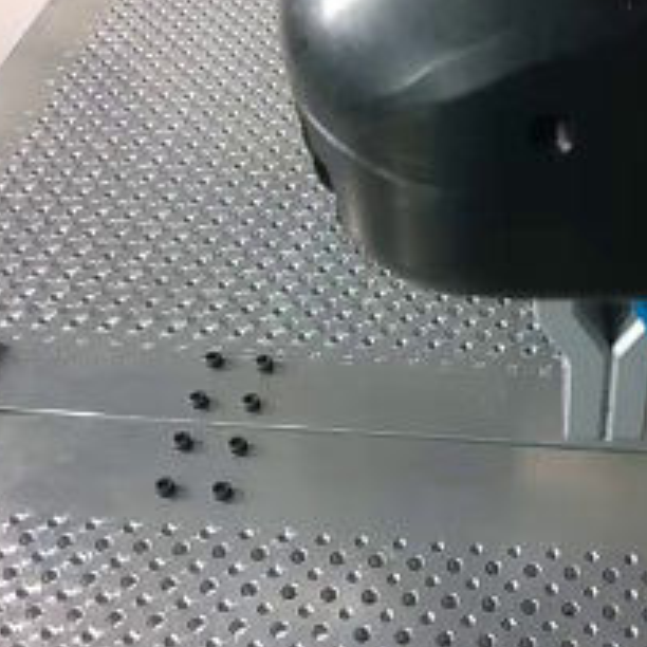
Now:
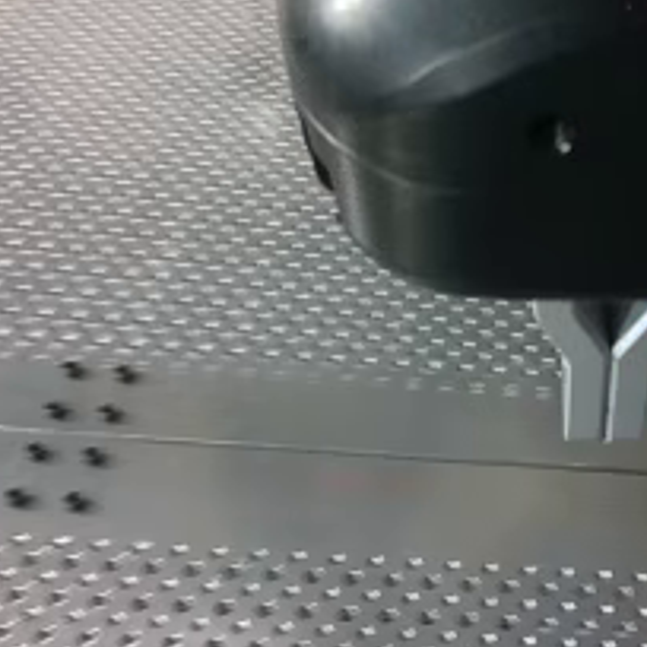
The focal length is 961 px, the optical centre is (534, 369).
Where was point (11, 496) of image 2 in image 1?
[162, 486]
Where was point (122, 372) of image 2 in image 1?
[260, 362]
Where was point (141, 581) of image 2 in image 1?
[286, 571]
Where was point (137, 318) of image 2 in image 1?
[275, 308]
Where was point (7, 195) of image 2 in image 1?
[147, 187]
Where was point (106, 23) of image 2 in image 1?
[227, 15]
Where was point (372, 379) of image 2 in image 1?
[501, 366]
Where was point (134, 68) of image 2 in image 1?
[256, 58]
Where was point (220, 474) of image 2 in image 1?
[358, 462]
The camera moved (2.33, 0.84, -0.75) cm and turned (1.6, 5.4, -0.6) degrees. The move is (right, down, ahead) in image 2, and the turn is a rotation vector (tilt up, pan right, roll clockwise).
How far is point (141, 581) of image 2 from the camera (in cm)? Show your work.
In image 1: (286, 571)
Lens distortion: small
Corrected for the turn = (286, 571) rotated by (-1.6, -5.4, 0.6) degrees = (182, 602)
Parallax in x = 182 - 141 = 41 px
Pixels from centre = 182 - 534 = -352 px
Depth = (focal length * move right - pixels from centre * move ahead) / parallax = (961 * 2.33 - (-352) * (-0.75)) / 41 = (2239.13 - 264) / 41 = 1975.13 / 41 = 48.2 cm
